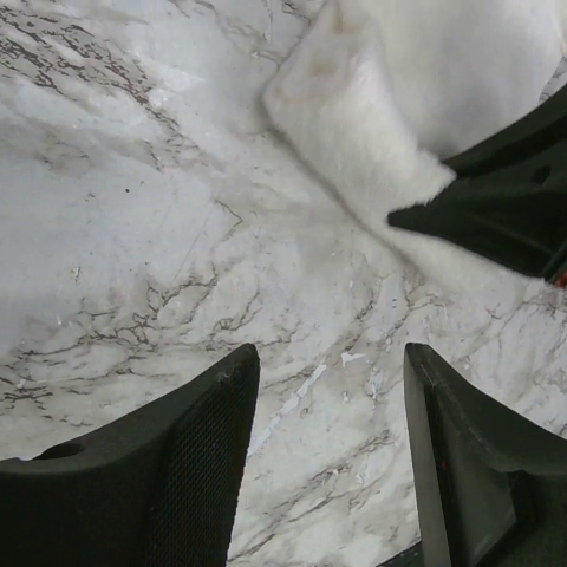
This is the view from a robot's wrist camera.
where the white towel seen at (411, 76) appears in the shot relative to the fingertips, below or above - above
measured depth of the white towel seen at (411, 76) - 26.6 centimeters
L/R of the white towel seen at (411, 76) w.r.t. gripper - right
